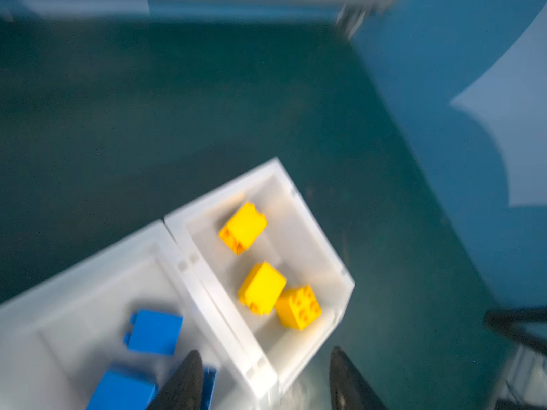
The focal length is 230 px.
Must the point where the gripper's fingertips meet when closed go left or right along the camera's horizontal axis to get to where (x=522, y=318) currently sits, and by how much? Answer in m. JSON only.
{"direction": "right", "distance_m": 0.195}

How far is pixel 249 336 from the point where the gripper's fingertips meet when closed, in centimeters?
8.0

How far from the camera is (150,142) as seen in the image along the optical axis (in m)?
0.25

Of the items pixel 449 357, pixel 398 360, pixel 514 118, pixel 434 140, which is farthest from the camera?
pixel 434 140

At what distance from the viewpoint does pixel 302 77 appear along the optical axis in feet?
1.27

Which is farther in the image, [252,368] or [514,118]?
[514,118]

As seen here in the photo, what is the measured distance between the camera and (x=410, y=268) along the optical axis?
37.2cm

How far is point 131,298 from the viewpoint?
19.9 centimetres

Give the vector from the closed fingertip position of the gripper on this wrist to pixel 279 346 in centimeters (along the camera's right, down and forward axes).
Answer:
(1.0, 8.6, 14.8)

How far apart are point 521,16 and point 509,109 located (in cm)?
11.7

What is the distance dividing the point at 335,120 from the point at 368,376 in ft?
1.15

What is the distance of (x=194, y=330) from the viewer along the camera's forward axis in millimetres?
213

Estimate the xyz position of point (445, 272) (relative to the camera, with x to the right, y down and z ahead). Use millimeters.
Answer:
(301, 112, 406)

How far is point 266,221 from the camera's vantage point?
0.881ft

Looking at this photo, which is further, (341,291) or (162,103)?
(162,103)

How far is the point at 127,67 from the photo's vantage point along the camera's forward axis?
0.26 m

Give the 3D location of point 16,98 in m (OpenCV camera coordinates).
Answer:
(-0.238, -0.092, 0.210)

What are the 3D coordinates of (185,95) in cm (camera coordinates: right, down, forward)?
(-10.9, -12.5, 28.6)

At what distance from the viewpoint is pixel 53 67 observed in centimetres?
23.2

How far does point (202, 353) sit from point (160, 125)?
23.0 centimetres

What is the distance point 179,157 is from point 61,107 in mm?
114

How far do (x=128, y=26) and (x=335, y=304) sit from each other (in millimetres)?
386

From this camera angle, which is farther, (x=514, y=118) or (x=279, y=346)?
(x=514, y=118)

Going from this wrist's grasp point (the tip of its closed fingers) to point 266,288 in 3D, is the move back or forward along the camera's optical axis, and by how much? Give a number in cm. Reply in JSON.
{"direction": "forward", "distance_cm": 13.3}

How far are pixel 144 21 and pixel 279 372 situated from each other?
15.89 inches

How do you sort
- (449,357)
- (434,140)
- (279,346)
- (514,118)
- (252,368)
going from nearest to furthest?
(252,368), (279,346), (449,357), (514,118), (434,140)

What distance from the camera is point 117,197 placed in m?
0.22
